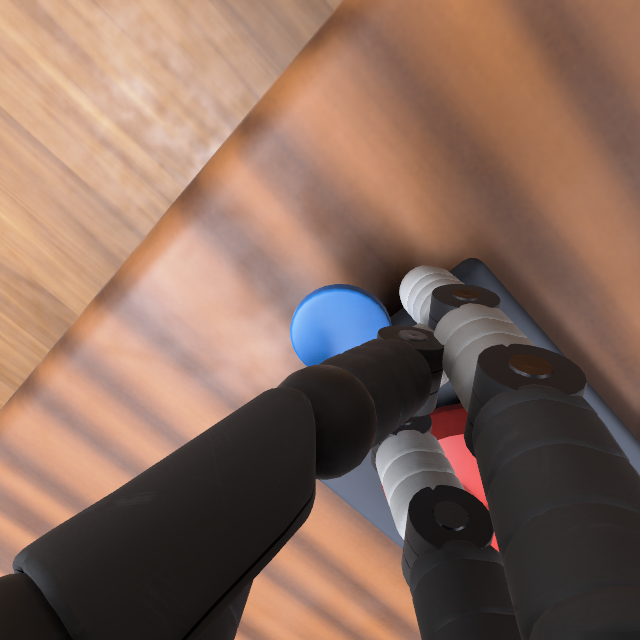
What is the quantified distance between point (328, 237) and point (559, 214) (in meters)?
0.078

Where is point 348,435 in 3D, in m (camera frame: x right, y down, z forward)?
(0.004, 0.018, 0.070)

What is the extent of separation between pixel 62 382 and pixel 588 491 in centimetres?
21.0

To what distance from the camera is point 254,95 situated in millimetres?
818

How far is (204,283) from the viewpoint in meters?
0.174

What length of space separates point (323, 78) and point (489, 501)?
0.128 m

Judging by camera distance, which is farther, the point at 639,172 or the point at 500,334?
the point at 639,172

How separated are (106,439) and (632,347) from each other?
228 mm

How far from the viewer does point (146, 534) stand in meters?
0.047

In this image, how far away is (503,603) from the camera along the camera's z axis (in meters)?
0.078

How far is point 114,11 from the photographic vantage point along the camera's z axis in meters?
0.782

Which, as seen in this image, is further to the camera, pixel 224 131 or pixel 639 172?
pixel 224 131

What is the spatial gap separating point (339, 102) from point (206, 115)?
79.6cm

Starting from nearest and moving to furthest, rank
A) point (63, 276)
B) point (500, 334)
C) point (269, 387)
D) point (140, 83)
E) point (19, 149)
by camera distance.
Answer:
1. point (500, 334)
2. point (269, 387)
3. point (140, 83)
4. point (19, 149)
5. point (63, 276)

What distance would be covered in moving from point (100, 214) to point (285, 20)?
0.527 metres

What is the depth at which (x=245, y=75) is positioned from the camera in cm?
80.5

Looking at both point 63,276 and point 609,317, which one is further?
point 63,276

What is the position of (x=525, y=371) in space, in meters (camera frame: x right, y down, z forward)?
(0.035, 0.009, 0.076)

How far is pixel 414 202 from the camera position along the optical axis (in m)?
0.153

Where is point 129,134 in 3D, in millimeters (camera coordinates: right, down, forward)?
(-368, -359, 869)

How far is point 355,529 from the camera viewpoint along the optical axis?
0.737 ft

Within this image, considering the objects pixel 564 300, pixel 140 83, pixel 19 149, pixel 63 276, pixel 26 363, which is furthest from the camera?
pixel 26 363

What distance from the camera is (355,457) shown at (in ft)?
0.235
